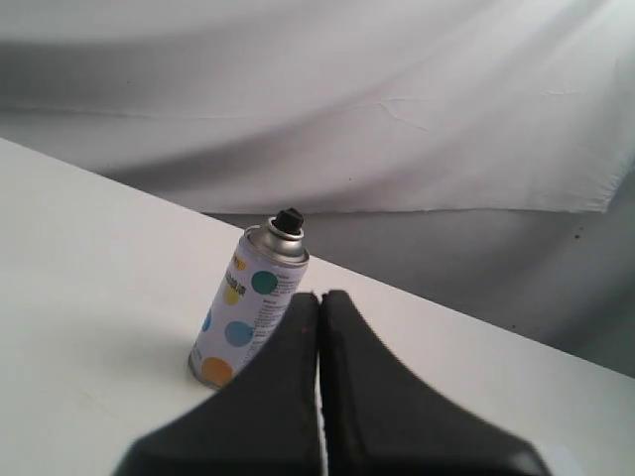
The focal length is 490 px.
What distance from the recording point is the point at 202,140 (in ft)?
2.993

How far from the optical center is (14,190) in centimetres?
55.4

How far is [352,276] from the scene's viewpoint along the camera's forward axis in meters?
0.726

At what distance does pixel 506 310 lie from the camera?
3.648ft

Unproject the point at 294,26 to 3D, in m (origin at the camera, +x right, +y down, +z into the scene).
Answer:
(-0.037, -0.326, 0.844)

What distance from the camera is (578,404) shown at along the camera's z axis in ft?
2.137

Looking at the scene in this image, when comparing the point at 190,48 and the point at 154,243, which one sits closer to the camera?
the point at 154,243

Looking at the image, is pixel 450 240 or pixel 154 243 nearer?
pixel 154 243

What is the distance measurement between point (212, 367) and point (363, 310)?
0.279m

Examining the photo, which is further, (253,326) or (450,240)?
(450,240)

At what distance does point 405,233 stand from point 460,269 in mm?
156

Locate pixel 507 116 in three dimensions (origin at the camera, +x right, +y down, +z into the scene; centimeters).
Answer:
(36.4, -18.9, 93.3)

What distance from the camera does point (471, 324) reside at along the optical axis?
0.742 meters

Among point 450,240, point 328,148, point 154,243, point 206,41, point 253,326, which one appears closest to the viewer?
point 253,326

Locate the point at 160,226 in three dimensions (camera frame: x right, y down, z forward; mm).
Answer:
(-197, 14, 619)

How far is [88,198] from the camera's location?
606 mm

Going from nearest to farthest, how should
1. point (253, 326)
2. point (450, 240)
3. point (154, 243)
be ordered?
point (253, 326) < point (154, 243) < point (450, 240)

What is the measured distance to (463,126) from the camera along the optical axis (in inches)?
36.81

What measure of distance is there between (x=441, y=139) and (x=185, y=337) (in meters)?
0.663

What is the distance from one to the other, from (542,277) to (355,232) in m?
0.431

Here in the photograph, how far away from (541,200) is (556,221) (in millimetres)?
65

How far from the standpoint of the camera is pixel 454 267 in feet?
3.477

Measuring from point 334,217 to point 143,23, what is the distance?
1.619ft
